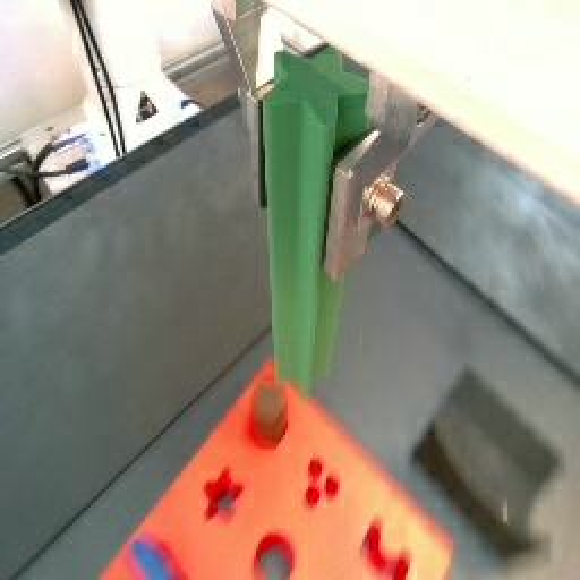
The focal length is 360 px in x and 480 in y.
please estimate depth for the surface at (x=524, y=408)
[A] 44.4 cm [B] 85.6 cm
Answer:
A
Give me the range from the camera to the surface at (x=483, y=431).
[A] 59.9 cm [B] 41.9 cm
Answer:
B
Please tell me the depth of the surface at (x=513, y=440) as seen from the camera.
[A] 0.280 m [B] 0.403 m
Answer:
B
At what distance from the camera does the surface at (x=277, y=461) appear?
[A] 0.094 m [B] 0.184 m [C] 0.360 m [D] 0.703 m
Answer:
C
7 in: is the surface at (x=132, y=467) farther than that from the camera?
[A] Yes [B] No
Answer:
A
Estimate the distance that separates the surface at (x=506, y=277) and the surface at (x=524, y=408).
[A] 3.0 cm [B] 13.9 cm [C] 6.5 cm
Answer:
B
